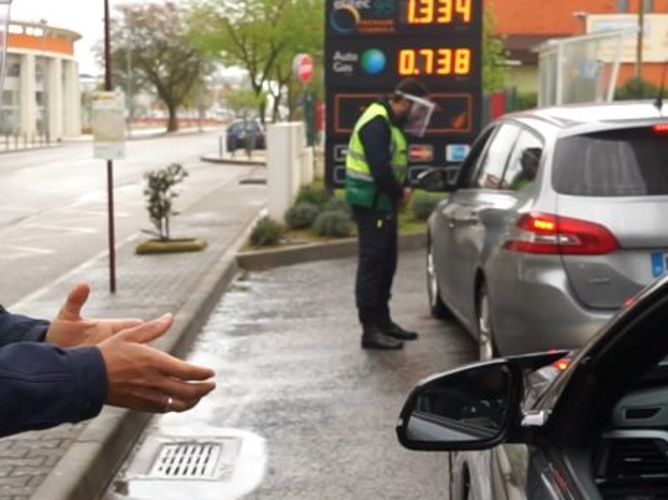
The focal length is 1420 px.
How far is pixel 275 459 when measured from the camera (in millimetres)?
7012

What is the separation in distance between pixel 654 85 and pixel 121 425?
47.7 m

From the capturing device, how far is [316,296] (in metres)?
13.0

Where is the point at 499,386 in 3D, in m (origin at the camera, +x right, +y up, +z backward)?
(0.36, -0.30, -3.09)

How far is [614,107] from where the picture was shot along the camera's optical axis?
7904 millimetres

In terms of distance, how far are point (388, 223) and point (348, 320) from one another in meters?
1.80

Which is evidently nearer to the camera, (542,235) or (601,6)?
(542,235)

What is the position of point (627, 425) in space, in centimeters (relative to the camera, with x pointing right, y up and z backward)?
(63, -38, -308)

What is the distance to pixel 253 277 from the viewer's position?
14.7m

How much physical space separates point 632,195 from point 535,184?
585 mm

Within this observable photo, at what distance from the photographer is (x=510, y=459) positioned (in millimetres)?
3079

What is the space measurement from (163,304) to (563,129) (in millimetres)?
4967

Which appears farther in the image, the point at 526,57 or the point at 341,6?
the point at 526,57

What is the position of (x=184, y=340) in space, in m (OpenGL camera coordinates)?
(-1.07, -0.65, -10.03)

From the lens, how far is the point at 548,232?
715 centimetres

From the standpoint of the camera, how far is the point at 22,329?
8.95 ft

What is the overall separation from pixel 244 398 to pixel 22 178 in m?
28.3

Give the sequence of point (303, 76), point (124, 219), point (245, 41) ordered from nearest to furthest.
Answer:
1. point (124, 219)
2. point (303, 76)
3. point (245, 41)

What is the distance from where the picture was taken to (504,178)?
830 cm

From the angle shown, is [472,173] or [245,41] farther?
[245,41]

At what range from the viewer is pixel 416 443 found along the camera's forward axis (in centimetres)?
299

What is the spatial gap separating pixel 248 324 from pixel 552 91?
2375cm

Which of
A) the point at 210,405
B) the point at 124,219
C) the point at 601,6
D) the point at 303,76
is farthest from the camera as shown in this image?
the point at 601,6
